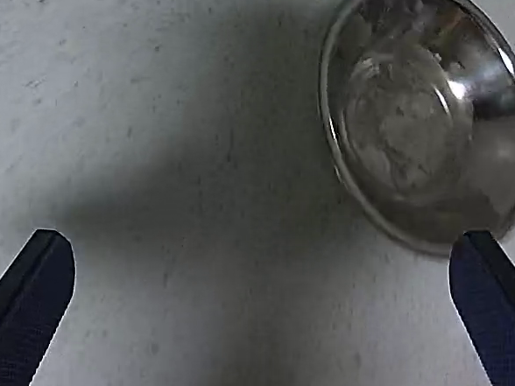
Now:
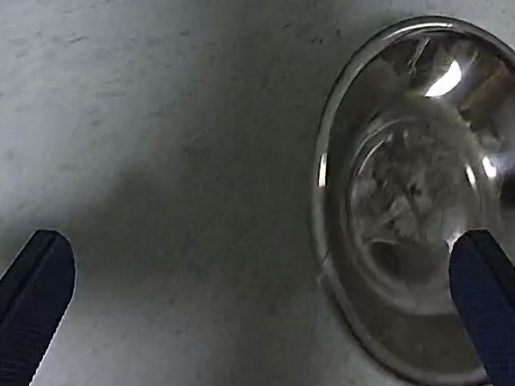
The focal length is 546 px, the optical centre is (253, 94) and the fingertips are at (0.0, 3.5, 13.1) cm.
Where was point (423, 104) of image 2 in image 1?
[398, 45]
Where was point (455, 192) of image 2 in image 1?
[431, 113]
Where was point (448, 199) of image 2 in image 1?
[426, 119]
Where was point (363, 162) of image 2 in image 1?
[356, 87]
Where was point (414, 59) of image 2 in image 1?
[386, 10]
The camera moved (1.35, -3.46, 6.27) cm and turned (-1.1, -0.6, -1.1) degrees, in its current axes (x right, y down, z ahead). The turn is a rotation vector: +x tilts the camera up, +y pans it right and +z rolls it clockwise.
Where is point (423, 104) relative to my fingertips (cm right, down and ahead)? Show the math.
Match in image 1: (398, 45)
Lens distortion: small
Without the rotation = (398, 45) rotated by (1.1, 0.6, 1.1) degrees = (405, 37)
Disparity in y = 37 - 104 = -67 px
Pixels from centre = 37 - 94 = -57 px
Depth = (focal length · move down - pixels from centre · move ahead) / disparity = (546 · (-3.46) - (-57) · 6.27) / (-67) = (-1889.16 - (-357.39)) / (-67) = -1531.77 / (-67) = 22.9 cm
Right of the camera ≈ 7.3 cm
Down from the camera ≈ 0.4 cm
From the fingertips = (right, down, depth) - fingertips = (7.3, 0.4, 22.9) - (0.0, 3.5, 13.1) = (7.3, -3.1, 9.8) cm
Between the fingers? no
